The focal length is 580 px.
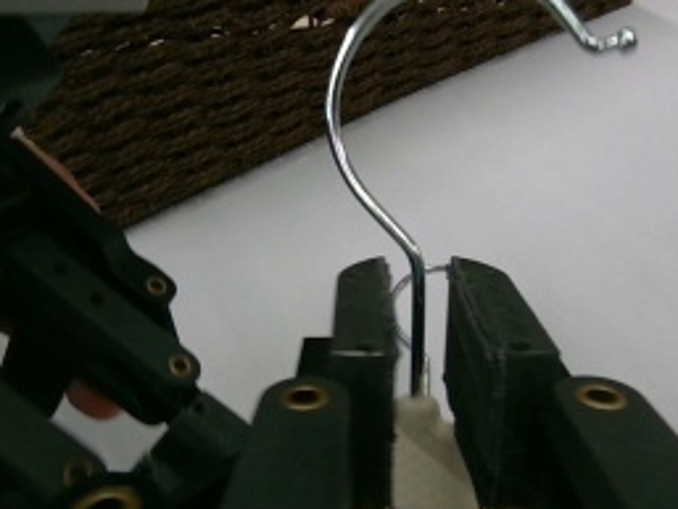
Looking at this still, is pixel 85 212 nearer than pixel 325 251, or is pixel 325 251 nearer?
pixel 85 212

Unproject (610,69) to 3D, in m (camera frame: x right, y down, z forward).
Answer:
(0.162, -0.110, 0.335)

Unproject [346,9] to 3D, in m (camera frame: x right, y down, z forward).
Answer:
(0.004, -0.121, 0.286)

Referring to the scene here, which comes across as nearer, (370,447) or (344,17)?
(370,447)

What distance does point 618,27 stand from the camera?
36.4 cm

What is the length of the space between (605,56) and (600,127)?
0.07m

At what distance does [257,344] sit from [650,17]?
0.33m

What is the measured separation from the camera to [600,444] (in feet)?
0.19

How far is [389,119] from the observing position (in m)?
0.34

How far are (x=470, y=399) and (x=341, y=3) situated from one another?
0.24m

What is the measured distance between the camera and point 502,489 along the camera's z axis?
7.8cm

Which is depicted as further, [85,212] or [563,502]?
[85,212]

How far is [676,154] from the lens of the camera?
0.922 feet

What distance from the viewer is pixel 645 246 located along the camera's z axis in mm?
247

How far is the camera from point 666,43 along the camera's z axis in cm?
34.4

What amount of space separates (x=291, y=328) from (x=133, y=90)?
0.422 ft

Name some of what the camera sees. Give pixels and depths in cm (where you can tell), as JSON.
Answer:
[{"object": "wire", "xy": [418, 315]}, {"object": "basket", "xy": [246, 114], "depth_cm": 29.7}]

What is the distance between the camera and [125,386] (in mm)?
133
